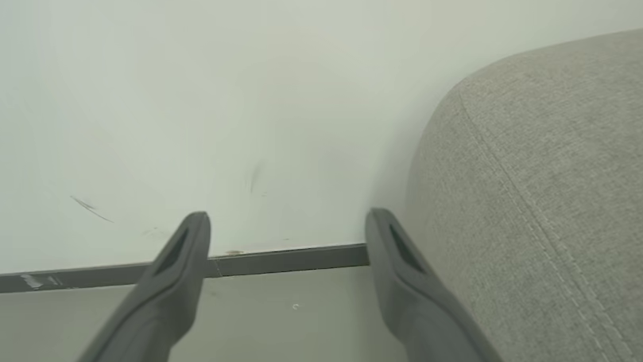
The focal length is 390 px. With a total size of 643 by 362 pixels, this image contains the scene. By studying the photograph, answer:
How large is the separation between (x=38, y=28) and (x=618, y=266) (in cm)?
48.1

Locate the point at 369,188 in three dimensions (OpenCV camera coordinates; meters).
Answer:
(0.058, 0.010, 0.507)

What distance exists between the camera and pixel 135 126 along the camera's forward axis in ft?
1.450

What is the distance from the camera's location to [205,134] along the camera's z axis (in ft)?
1.482

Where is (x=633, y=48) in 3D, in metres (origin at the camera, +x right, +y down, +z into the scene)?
(0.197, -0.084, 0.281)

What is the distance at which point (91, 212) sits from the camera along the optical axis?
526mm

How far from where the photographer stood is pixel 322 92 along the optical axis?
16.62 inches

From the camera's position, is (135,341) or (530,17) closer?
(135,341)

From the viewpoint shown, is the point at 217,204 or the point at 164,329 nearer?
the point at 164,329

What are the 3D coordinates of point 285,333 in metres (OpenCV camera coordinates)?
(-0.047, 0.206, 0.524)

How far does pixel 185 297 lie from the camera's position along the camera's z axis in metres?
0.081

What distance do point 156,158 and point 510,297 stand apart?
0.408 metres

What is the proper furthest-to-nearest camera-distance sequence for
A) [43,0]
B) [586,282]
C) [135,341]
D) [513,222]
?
1. [43,0]
2. [513,222]
3. [586,282]
4. [135,341]

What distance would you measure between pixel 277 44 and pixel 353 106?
102mm

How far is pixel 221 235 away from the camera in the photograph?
55.8 cm

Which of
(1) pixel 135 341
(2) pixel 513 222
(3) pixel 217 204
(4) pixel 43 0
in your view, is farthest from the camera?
(3) pixel 217 204

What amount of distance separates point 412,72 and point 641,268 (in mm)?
286

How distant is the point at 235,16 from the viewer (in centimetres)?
37.0

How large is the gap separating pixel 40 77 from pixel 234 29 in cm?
22.5

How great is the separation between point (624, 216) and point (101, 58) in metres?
0.433

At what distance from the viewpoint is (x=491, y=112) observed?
0.912 ft

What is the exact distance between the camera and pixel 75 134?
0.446m

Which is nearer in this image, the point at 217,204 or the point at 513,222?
the point at 513,222
